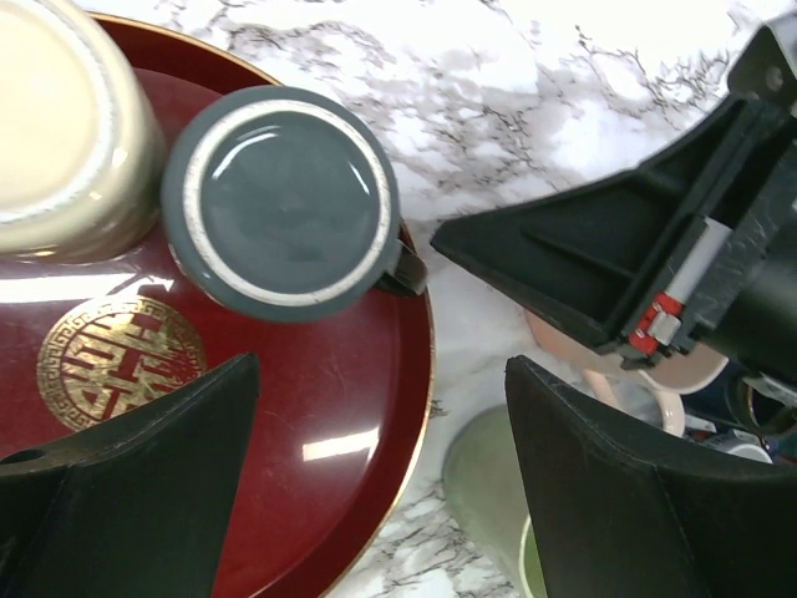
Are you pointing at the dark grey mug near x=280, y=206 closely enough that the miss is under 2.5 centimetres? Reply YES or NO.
NO
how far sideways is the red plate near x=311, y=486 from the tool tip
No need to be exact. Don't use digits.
left four centimetres
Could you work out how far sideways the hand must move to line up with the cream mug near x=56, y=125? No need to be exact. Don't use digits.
left ten centimetres
